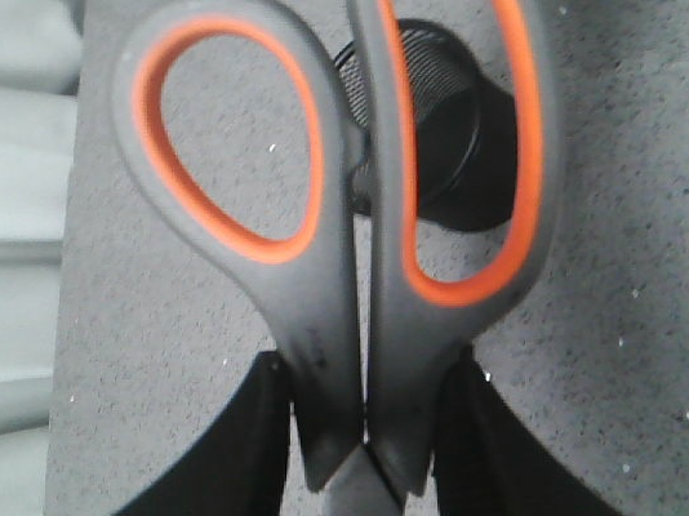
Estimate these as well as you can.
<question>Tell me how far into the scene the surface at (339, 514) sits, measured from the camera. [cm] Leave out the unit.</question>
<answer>11.5</answer>
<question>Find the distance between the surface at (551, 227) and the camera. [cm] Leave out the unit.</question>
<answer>10.0</answer>
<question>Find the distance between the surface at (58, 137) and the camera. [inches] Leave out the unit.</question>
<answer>21.7</answer>
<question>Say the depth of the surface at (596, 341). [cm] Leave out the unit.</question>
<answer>30.9</answer>
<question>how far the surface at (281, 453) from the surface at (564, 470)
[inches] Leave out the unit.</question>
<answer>1.5</answer>
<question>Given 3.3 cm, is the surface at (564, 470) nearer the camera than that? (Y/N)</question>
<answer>N</answer>
